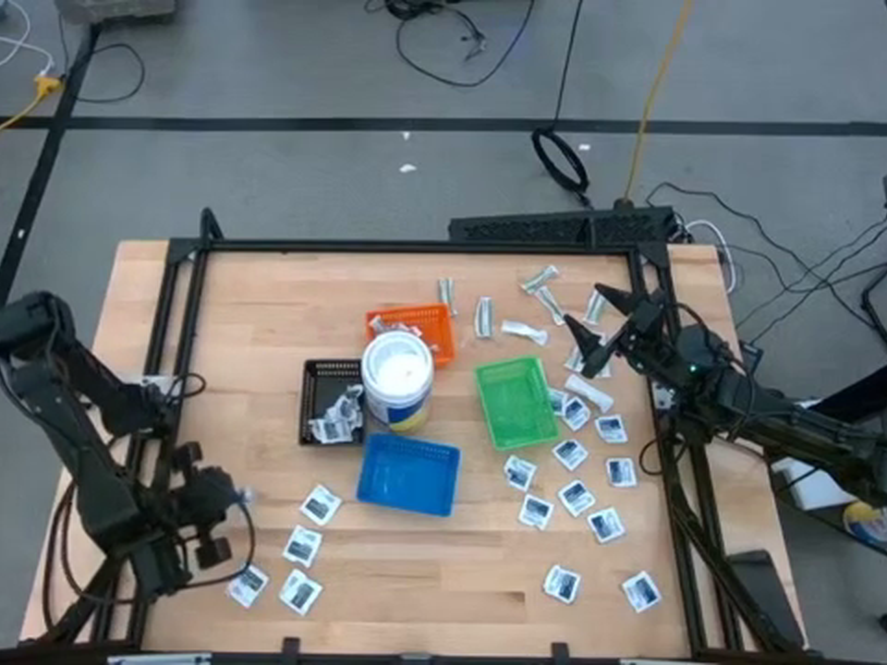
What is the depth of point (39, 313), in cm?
68.3
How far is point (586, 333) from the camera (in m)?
0.920
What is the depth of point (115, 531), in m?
0.688
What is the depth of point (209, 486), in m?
0.814
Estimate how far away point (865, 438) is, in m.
0.802
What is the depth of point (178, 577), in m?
0.738
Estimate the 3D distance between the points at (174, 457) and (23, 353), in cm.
26.0
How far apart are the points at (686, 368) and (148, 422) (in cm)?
80.2
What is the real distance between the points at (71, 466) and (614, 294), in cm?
80.3
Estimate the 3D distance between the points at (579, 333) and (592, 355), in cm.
5.5
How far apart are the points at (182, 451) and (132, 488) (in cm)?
17.3
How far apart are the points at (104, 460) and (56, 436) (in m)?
0.058
